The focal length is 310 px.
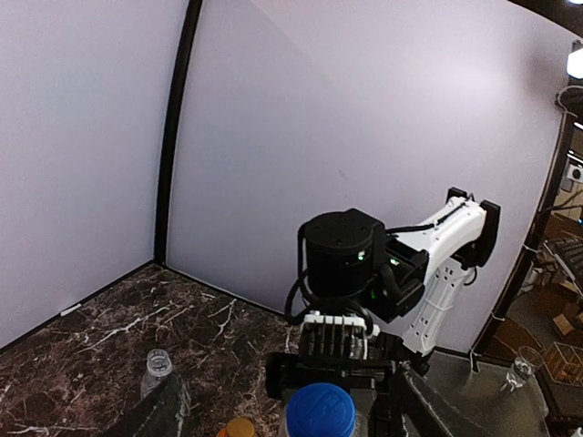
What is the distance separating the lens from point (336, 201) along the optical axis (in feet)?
2.49

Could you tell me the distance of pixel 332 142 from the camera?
0.72 metres

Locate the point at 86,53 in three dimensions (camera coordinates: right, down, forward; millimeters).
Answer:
(-413, -349, 501)

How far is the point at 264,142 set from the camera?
0.78 m

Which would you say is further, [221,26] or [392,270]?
[221,26]

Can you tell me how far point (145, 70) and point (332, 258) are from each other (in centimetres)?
72.4

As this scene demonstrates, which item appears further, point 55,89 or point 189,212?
point 189,212

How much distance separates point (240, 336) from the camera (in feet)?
2.29

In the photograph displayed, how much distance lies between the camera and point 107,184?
2.288 ft

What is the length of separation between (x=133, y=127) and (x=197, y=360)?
587 millimetres

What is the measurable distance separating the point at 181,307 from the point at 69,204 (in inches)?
14.73

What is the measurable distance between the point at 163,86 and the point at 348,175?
1.831 ft

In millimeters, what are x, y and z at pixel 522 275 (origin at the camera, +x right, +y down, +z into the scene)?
(601, 140, 622)

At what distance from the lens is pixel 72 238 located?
62.2 cm

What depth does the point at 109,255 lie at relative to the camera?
0.76 meters

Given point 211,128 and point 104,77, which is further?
point 211,128

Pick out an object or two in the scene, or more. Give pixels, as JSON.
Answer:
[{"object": "clear bottle", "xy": [157, 369]}]

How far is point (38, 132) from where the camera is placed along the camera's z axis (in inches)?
18.19
